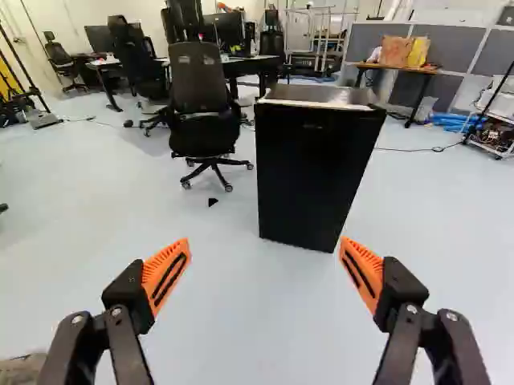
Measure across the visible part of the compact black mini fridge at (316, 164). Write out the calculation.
Physical size ≈ 45.0 cm
Endpoints: (256, 151), (362, 175)
Size in pixels = √((362 - 256)² + (175 - 151)²) = 109 px
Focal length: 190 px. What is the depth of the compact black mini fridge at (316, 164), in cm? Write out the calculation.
Depth = focal length · physical size / size in pixels = 190 · 45.0 / 109 = 78.4 cm
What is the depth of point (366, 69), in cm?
259.5
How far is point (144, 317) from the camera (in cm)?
11.5
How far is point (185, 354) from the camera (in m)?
0.76
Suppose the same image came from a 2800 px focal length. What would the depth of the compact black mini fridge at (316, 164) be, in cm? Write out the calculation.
Depth = focal length · physical size / size in pixels = 2800 · 45.0 / 109 = 1156.0 cm
